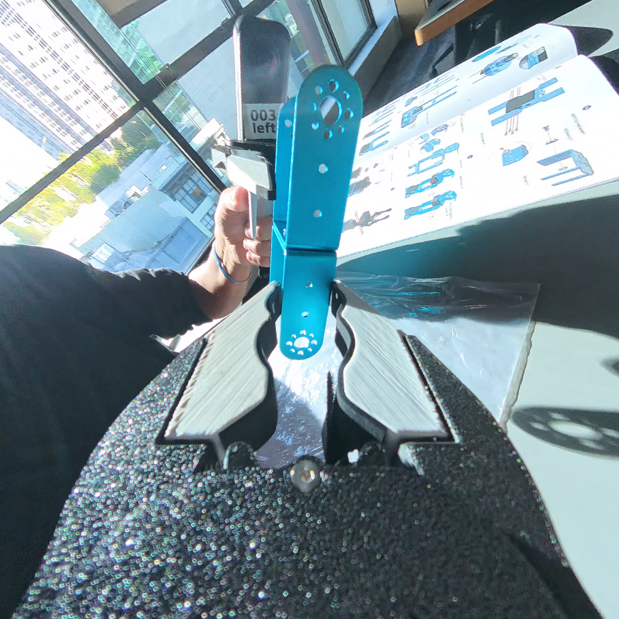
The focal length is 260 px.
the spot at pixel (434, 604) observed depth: 3.7 cm
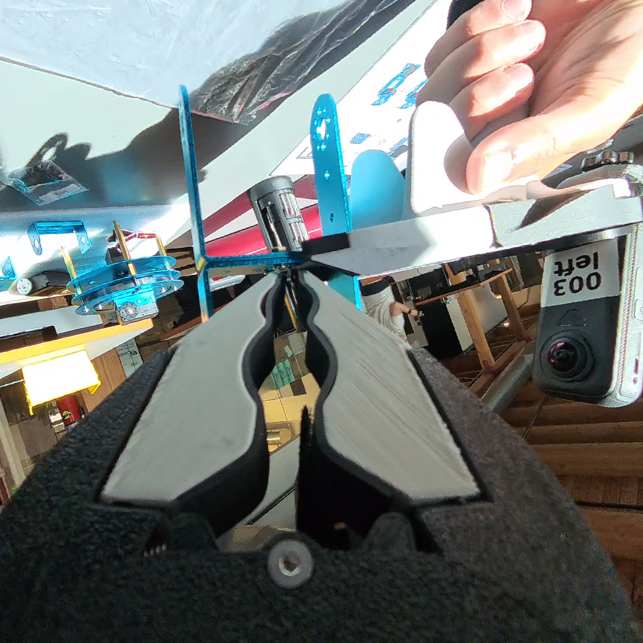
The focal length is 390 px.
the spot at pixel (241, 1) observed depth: 19.9 cm
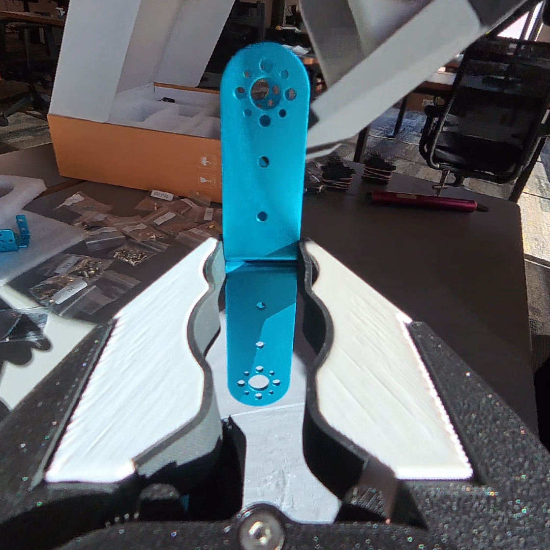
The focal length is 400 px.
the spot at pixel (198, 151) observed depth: 51.1 cm
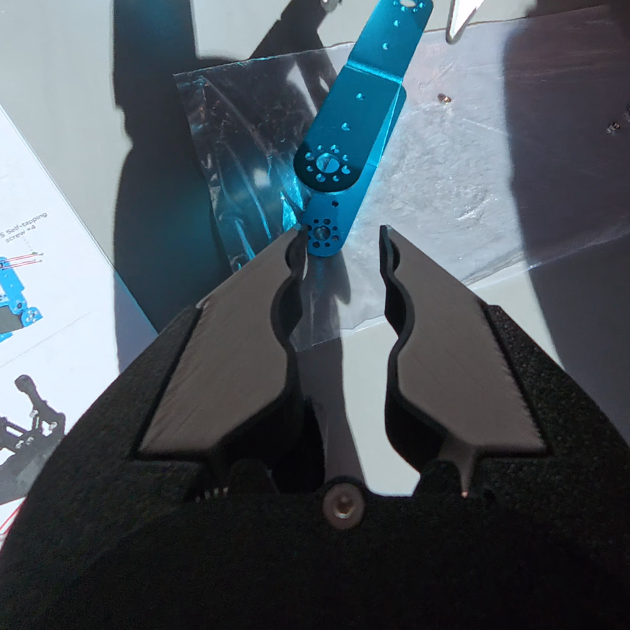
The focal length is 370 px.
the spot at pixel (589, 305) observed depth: 17.8 cm
